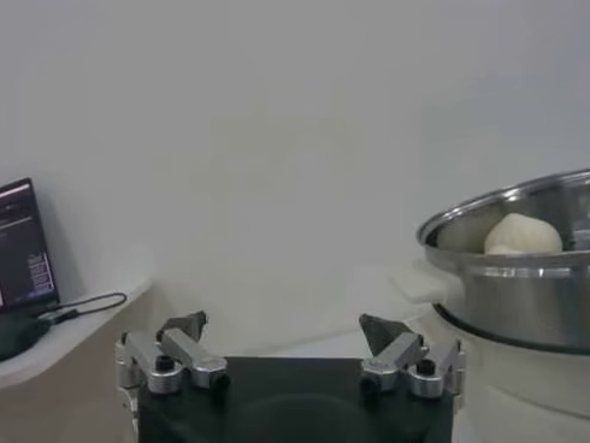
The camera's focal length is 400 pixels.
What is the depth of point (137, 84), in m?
0.757
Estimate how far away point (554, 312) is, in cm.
26.8
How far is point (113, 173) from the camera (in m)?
0.783
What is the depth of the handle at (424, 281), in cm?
35.9
